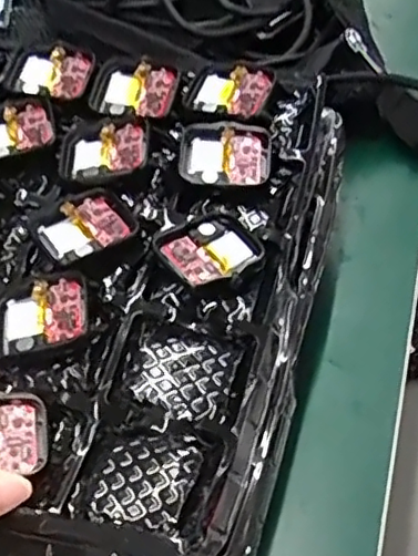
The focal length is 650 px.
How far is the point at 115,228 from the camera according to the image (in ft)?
1.023

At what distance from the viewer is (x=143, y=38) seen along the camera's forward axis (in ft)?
1.369

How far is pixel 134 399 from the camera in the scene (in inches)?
10.48

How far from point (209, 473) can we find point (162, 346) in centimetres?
5.9

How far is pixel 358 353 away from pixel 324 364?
21 millimetres

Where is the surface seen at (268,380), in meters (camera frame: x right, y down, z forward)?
(0.027, 0.046, 0.289)

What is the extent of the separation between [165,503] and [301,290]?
130 mm

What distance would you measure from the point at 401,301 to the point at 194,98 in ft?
0.527

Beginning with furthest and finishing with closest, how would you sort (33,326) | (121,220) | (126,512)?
(121,220) → (33,326) → (126,512)

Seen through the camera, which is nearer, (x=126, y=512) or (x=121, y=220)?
(x=126, y=512)

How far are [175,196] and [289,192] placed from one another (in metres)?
0.055

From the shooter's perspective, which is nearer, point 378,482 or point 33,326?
point 33,326

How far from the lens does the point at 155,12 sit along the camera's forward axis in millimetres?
430

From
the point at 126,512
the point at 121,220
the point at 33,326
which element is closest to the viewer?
the point at 126,512

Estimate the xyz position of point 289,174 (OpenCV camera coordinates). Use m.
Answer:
(0.041, -0.048, 0.335)

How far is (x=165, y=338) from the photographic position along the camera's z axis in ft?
0.920

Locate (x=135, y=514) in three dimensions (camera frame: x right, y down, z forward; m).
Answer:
(-0.028, 0.089, 0.237)

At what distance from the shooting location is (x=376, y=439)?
342mm

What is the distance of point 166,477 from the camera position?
0.244 m

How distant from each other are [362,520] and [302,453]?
0.048m

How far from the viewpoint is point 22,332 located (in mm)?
280

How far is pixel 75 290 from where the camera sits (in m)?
0.286
